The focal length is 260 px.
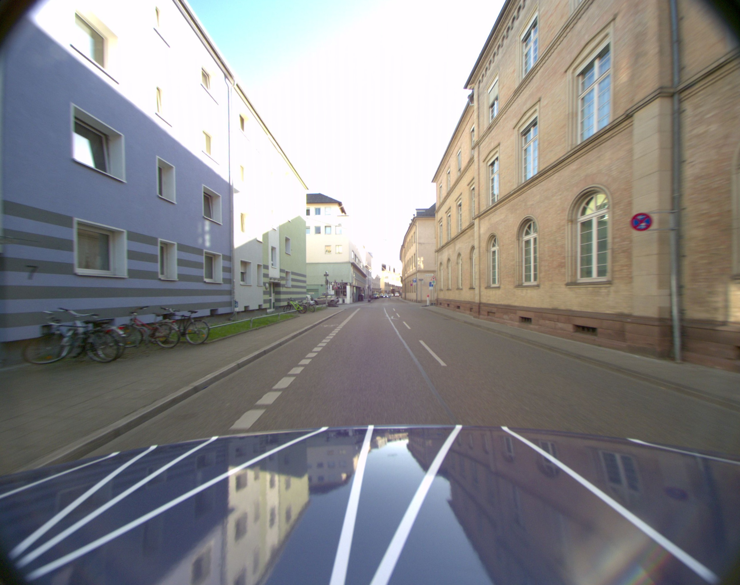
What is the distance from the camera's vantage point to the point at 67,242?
20.2ft

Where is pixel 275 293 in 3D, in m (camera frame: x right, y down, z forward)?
(-7.19, -0.12, 19.45)

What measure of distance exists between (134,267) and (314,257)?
32790 mm

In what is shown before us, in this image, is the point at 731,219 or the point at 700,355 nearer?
the point at 731,219

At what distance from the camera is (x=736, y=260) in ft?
15.8

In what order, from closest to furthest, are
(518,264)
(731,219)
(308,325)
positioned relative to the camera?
(731,219) → (518,264) → (308,325)

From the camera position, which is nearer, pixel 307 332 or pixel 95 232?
pixel 95 232

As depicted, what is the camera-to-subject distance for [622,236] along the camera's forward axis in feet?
21.8

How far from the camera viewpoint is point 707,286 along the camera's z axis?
5.25 meters

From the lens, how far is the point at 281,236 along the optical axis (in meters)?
19.8

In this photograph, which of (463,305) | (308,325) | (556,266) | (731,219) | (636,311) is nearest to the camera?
(731,219)

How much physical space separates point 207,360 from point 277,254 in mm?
13608

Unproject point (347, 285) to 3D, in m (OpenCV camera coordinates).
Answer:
(-3.93, -1.62, 41.71)

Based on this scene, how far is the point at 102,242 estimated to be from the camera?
7384 millimetres

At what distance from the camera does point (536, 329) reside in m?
9.94

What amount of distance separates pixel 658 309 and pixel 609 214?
2.77m

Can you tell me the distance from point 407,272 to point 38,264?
5202 cm

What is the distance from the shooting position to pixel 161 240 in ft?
28.9

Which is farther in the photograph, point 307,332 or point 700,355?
point 307,332

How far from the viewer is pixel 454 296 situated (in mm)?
21307

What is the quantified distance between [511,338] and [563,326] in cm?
162

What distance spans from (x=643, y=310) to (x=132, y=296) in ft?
44.6

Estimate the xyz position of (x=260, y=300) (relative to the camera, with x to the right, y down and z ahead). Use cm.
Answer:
(-686, 29, 1610)
